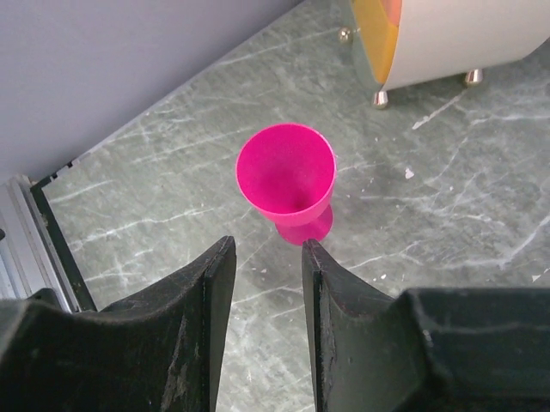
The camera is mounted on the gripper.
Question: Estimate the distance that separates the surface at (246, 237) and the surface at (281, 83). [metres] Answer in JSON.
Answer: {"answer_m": 0.24}

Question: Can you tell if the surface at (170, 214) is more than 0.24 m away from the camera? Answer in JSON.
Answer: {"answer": true}

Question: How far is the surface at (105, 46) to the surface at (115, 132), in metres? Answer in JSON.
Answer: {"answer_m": 0.14}

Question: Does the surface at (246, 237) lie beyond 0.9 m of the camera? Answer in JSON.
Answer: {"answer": false}

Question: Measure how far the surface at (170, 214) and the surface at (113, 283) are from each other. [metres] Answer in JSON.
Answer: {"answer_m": 0.12}

